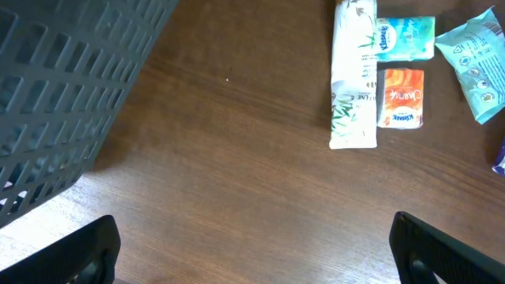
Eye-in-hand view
What is the lateral distance, with direction, from the gripper tips to the dark grey slatted plastic basket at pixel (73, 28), in m? Tell me briefly.
Answer:
Something like 0.133 m left.
How much more must the gripper move forward for its fingers to be level with the dark grey slatted plastic basket, in m? Tell me briefly.
Answer:
Roughly 0.140 m ahead of the tips.
